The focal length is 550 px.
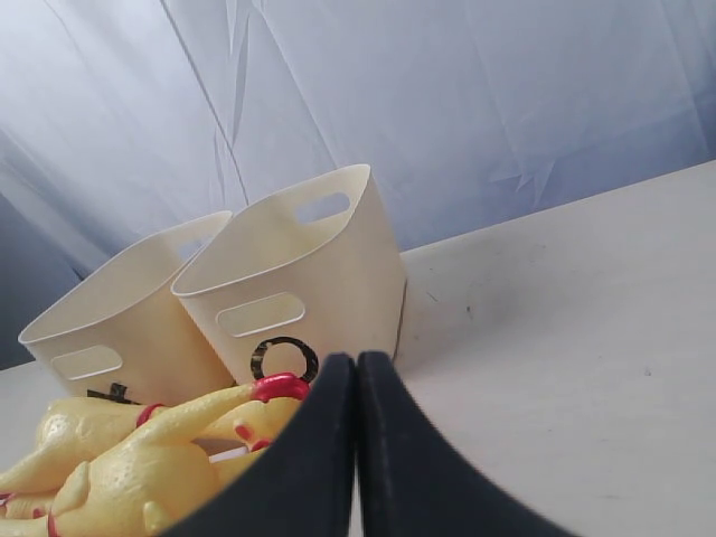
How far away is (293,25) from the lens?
0.770 m

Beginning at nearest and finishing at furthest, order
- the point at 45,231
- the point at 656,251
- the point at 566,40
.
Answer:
the point at 656,251, the point at 566,40, the point at 45,231

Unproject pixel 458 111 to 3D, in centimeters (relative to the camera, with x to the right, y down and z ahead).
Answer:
(14.3, -19.0, 78.5)

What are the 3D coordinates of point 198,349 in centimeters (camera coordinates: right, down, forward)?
(-15.6, 10.3, 54.4)

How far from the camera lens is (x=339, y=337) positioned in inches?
18.51

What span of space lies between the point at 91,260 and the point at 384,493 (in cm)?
114.3

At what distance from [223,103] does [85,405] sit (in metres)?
0.497

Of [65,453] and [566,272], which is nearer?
[65,453]

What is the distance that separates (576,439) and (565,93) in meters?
0.528

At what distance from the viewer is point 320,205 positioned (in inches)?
29.36

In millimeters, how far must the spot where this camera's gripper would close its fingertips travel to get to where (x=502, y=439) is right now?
305

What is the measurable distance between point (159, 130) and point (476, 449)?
718 mm

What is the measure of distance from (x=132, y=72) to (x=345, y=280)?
58.9 centimetres

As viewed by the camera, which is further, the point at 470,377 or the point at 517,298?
the point at 517,298

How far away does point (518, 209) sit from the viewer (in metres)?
0.840

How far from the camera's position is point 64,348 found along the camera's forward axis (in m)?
0.521

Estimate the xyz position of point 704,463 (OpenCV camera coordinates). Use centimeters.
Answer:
(19.6, 12.3, 31.4)

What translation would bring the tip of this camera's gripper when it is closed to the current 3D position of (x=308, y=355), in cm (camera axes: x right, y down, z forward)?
(-4.2, 6.3, 35.6)

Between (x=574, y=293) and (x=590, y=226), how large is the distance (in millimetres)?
129

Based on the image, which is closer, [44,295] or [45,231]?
[45,231]

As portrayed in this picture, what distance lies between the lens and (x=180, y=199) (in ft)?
3.105

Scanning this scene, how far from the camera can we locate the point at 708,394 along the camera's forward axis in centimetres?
35.4

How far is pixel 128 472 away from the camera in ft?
1.225

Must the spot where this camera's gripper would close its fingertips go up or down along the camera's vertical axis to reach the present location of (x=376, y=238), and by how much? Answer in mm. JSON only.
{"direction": "up", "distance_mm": 38}

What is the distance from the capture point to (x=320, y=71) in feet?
2.600

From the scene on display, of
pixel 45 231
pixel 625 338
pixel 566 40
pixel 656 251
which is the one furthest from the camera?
pixel 45 231

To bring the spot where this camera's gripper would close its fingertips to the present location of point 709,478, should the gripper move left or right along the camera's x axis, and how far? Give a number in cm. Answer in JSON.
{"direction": "right", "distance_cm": 19.4}
